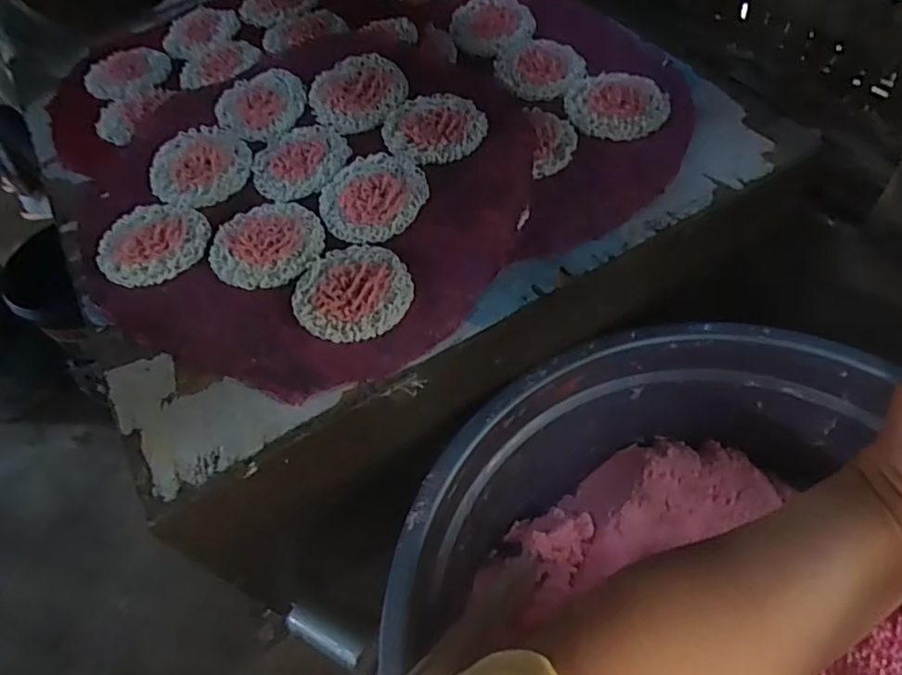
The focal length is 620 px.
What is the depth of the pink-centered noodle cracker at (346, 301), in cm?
41.7
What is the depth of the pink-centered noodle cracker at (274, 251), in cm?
45.2
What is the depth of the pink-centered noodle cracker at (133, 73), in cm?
61.0
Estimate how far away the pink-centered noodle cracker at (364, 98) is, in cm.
52.9
